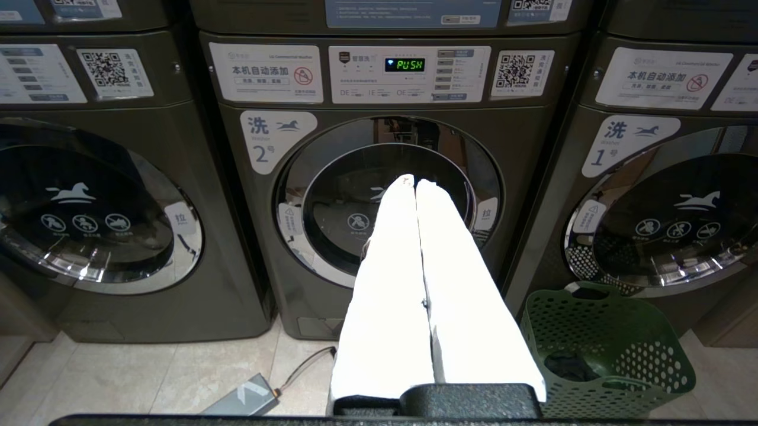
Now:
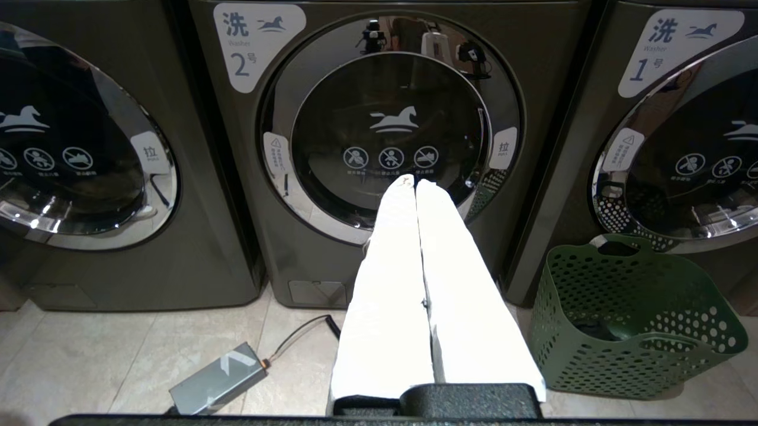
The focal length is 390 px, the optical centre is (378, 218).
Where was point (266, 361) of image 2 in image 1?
[278, 390]
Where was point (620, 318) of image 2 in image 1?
[595, 350]
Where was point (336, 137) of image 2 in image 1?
[341, 206]
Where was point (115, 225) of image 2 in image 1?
[147, 274]
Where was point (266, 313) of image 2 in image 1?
[276, 344]
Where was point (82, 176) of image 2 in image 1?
[120, 235]
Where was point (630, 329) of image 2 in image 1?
[604, 360]
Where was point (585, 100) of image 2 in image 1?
[555, 177]
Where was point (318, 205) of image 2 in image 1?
[324, 258]
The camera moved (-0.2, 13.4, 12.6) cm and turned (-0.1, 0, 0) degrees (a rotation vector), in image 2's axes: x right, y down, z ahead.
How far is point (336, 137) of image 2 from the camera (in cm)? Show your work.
Match in image 1: (341, 206)
Lens distortion: small
With the camera's turn undone = (341, 206) rotated by (0.1, 0, 0) degrees = (341, 205)
Disparity in y = 205 - 137 = 68 px
Pixels from centre = 205 - 218 = -13 px
Depth = (focal length · move down - pixels from centre · move ahead) / disparity = (390 · 13.4 - (-13) · 12.6) / 68 = (5226 - (-163.8)) / 68 = 5389.8 / 68 = 79.3 cm
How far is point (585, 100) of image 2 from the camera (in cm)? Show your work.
Match in image 1: (555, 177)
Lens distortion: small
With the camera's turn undone = (555, 177) rotated by (0.1, 0, 0) degrees = (555, 176)
Disparity in y = 176 - 100 = 76 px
Pixels from centre = 176 - 218 = -42 px
Depth = (focal length · move down - pixels from centre · move ahead) / disparity = (390 · 13.4 - (-42) · 12.6) / 76 = (5226 - (-529.2)) / 76 = 5755.2 / 76 = 75.7 cm
